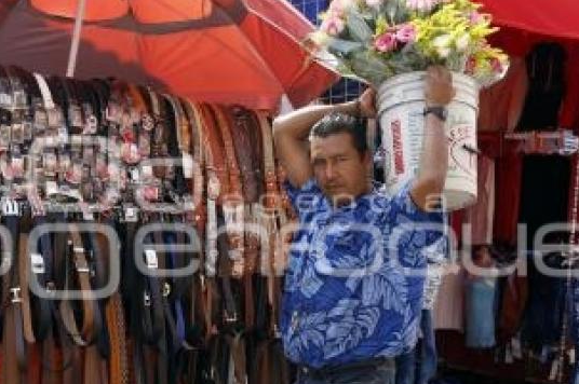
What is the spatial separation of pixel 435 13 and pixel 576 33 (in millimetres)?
2581

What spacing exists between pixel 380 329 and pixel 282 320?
0.44 m

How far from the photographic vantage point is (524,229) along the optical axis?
6519 millimetres

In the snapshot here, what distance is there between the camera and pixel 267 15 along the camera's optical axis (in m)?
4.01

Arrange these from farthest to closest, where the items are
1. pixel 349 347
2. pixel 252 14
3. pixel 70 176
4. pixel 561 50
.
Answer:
pixel 561 50 → pixel 252 14 → pixel 70 176 → pixel 349 347

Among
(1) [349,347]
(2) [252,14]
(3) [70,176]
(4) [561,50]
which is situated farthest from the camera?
(4) [561,50]

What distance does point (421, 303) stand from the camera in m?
2.92

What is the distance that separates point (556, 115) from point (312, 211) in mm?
3877

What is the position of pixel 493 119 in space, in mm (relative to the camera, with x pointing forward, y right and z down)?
(6551, 1439, -515)

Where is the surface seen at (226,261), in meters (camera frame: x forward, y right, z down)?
(3.94, -0.27, 0.30)

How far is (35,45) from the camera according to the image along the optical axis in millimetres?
5115

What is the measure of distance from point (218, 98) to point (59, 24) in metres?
1.04

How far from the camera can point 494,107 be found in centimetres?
653

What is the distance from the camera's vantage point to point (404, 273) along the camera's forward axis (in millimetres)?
2780

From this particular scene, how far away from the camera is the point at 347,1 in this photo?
2.95m

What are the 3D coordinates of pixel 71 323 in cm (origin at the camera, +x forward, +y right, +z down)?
(350, -84, 51)

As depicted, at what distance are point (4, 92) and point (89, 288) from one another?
828 mm

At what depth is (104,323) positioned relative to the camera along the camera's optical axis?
3580 mm

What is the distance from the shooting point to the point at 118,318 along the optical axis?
365 centimetres

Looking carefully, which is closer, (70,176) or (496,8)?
(70,176)

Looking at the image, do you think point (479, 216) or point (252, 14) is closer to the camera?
point (252, 14)

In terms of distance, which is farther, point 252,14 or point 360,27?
point 252,14

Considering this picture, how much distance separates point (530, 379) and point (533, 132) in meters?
1.88
